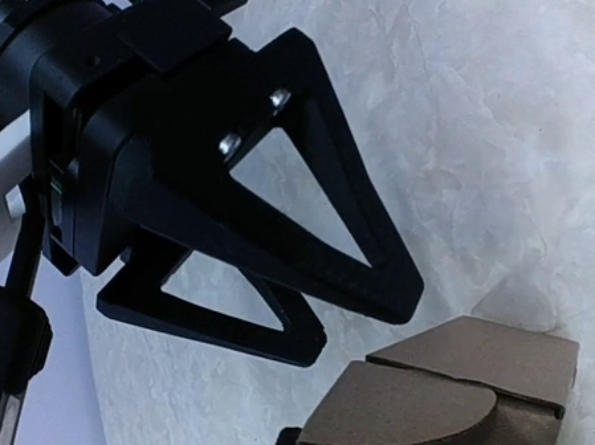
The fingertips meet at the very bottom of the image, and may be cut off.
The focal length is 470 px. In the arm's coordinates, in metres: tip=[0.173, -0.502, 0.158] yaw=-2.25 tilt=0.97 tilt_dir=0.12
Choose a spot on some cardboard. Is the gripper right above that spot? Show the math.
Cardboard: pixel (445, 423)
Where the gripper would land: (534, 348)
Error right in the picture ≈ 0.022 m (as if seen from straight overhead; perspective puts the point's pixel left of the landing spot)
Error up in the picture ≈ 0.003 m
Picture right, in the arm's axes = (cos(yaw), sin(yaw)) = (cos(-2.25), sin(-2.25)) = (-0.628, -0.778)
Picture up, in the arm's axes = (-sin(yaw), cos(yaw)) = (0.778, -0.628)
Move = error right × picture right + error up × picture up = 0.022 × (-0.628, -0.778) + 0.003 × (0.778, -0.628) = (-0.011, -0.019) m
Target = tip + move = (0.173, -0.502) + (-0.011, -0.019) = (0.162, -0.521) m
Length of the move = √((-0.011)² + (-0.019)²) = 0.022 m
Lined up (within 0.02 m)? 0.022 ≥ 0.02, so no
